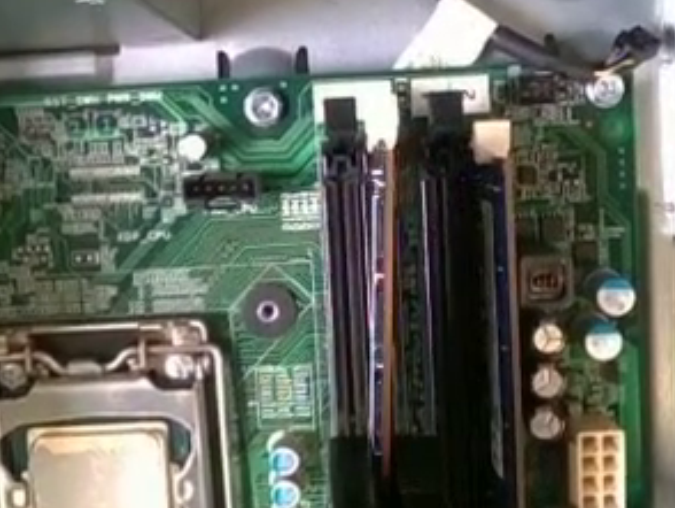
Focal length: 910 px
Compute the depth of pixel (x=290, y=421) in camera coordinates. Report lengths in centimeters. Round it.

20

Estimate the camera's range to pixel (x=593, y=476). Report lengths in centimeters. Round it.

20

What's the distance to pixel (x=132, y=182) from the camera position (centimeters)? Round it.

19

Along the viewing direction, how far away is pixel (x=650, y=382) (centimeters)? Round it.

21

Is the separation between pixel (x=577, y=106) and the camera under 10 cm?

No.

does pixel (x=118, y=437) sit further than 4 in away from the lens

Yes.

